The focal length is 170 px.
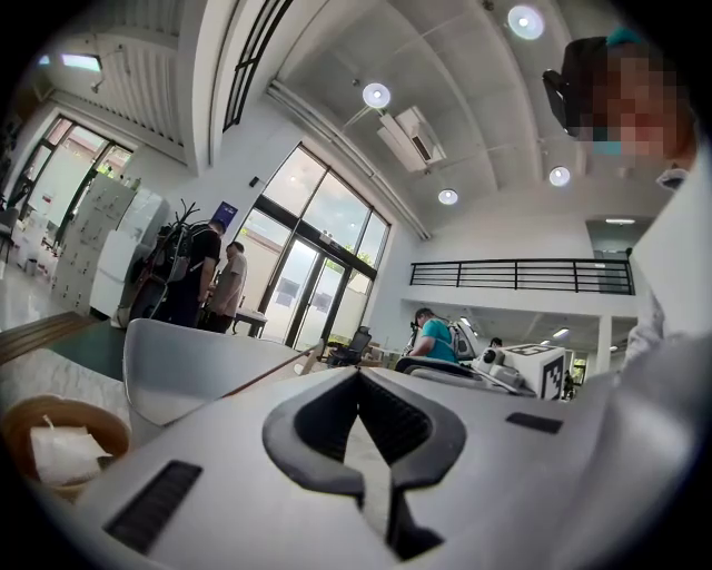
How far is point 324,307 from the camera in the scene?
3.861m

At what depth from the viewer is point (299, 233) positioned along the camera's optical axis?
3.349 metres

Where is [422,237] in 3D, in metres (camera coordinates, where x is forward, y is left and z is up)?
(5.705, -2.394, 1.736)

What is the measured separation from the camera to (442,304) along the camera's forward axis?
4590mm

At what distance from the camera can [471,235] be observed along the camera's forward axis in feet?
14.704

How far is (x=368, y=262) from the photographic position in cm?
472.9

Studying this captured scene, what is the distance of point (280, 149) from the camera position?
2.719 m

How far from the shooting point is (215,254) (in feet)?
3.873

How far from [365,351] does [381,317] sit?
1.123 metres

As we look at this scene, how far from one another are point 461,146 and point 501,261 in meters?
3.240

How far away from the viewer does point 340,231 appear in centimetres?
407.8

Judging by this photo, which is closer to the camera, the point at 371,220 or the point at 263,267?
the point at 263,267

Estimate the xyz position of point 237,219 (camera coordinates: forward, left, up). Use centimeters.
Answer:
(237.5, 197.5, 110.5)

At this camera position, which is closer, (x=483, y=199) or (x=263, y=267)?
(x=263, y=267)

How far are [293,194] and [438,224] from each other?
483.2 centimetres

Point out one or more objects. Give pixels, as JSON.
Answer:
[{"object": "container", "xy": [190, 373]}, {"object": "hanger", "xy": [268, 375]}]

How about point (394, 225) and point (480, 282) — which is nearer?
point (480, 282)

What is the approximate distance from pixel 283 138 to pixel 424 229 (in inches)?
188.69
